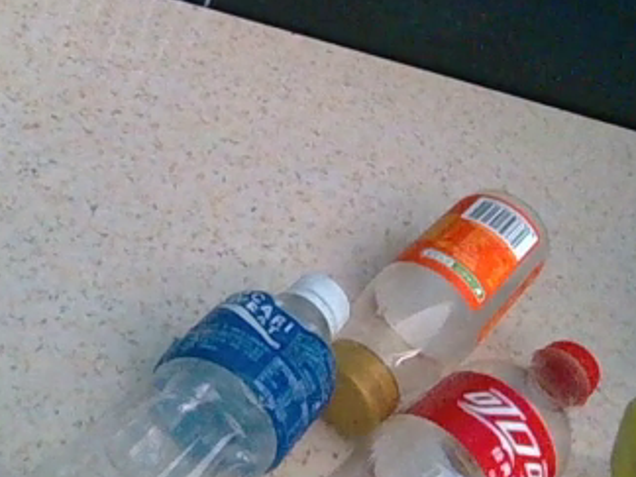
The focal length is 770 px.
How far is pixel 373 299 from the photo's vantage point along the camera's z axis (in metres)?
0.378

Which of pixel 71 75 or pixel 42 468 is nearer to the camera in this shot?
pixel 42 468

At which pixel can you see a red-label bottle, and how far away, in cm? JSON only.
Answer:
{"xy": [472, 448], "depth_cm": 31.6}

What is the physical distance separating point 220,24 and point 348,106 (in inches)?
4.22

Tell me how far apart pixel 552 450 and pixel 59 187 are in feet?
0.843

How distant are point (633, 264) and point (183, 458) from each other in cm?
39.7

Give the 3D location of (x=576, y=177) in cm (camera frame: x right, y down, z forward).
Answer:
(19.2, -4.7, 59.6)

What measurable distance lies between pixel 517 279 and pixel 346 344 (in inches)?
4.15

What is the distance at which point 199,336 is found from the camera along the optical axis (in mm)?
299

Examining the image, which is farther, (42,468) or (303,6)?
(303,6)

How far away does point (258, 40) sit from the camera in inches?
20.96

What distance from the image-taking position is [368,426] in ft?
1.130

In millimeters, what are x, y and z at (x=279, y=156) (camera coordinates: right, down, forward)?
(-24, -51, 468)

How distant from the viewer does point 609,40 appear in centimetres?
60.9

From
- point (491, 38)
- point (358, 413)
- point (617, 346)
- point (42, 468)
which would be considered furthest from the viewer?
point (491, 38)

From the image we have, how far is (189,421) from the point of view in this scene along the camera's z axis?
27.5 cm

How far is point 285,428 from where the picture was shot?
0.293 meters

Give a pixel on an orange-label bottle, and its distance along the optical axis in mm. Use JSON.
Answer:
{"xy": [462, 271], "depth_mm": 381}

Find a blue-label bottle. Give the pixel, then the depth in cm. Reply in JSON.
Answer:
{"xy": [236, 399], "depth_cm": 28.3}

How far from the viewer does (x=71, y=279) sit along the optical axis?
1.152 feet
